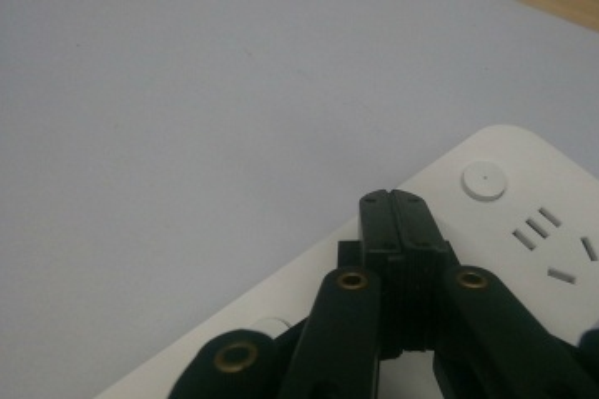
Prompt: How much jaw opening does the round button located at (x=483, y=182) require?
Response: 0.015m

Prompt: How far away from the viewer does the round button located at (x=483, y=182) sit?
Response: 0.117m

